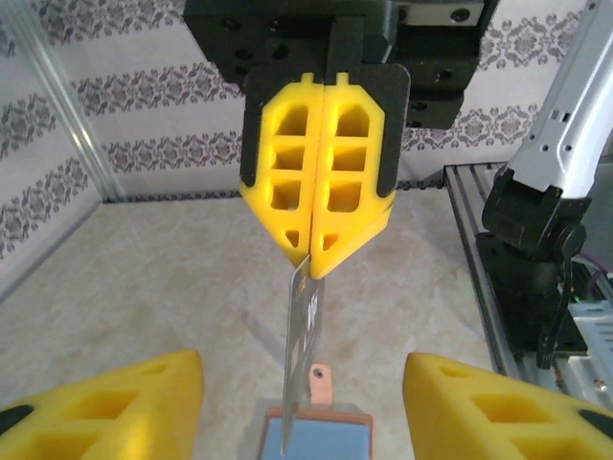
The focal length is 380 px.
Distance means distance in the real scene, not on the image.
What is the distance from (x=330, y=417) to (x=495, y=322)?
8.44 inches

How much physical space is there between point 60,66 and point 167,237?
1.310 feet

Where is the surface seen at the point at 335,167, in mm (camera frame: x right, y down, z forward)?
(12, -22, 127)

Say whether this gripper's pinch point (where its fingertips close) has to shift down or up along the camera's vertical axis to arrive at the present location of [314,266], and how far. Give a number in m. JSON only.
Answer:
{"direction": "up", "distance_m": 0.023}

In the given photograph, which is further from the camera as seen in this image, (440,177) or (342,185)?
(440,177)

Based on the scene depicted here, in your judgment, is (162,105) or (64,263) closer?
(64,263)

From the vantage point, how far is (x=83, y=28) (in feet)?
2.190

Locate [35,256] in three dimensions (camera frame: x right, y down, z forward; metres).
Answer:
(-0.491, 0.043, 0.693)

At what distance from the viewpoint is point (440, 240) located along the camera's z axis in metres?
0.551

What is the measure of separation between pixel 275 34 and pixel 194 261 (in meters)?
0.516

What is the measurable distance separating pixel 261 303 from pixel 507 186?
1.063ft

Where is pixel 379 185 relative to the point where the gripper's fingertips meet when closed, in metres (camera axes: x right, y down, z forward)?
(0.024, -0.049, 0.024)

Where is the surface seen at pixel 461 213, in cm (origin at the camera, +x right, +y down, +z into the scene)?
(25.4, -3.2, 59.3)

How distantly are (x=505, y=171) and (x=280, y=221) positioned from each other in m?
0.336

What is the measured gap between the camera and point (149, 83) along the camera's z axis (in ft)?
2.337

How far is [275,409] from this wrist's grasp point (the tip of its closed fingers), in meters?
0.319

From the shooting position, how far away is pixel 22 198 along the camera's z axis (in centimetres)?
67.6

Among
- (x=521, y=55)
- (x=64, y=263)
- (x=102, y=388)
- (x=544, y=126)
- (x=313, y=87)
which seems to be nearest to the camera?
(x=102, y=388)

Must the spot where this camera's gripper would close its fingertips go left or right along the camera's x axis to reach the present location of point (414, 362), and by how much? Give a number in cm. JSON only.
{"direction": "right", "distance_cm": 2.6}

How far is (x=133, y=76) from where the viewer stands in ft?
2.322

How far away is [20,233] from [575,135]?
82.1cm

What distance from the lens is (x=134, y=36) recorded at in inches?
26.11

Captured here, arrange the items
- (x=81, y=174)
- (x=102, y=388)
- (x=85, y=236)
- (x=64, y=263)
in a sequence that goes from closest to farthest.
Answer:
(x=102, y=388), (x=64, y=263), (x=85, y=236), (x=81, y=174)

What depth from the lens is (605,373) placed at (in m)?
0.358

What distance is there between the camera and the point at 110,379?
0.075 meters

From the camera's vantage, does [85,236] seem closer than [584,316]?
No

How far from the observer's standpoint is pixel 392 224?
0.599m
